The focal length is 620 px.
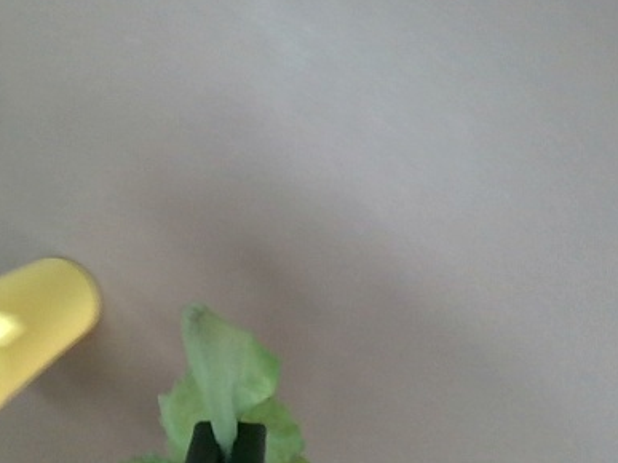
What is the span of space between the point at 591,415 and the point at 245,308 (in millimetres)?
255

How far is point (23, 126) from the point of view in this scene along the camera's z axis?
1.390ft

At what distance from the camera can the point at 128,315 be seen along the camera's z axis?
440 mm

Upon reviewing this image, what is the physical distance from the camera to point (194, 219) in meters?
0.429

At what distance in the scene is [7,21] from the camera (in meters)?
0.414

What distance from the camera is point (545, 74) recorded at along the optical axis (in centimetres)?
41.2

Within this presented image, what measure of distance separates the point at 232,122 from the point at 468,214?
0.565 ft

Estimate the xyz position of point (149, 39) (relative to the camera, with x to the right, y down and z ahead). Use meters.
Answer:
(-0.109, -0.130, 0.414)

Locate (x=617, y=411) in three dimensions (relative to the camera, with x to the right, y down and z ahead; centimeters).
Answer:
(21.5, 12.6, 44.1)

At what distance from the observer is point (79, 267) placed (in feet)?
1.429

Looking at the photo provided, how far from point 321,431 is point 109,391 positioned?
15.9 centimetres

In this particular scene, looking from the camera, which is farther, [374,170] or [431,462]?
[431,462]

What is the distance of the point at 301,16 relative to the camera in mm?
410

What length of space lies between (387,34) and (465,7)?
0.053 meters

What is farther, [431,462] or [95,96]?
[431,462]

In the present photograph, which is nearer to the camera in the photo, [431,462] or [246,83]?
[246,83]

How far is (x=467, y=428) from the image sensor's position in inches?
17.53

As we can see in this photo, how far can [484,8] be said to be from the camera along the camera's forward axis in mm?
407

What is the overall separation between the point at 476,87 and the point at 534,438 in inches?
9.81

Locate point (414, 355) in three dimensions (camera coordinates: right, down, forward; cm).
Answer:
(7.3, 8.7, 43.9)

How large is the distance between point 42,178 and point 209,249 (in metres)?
0.130
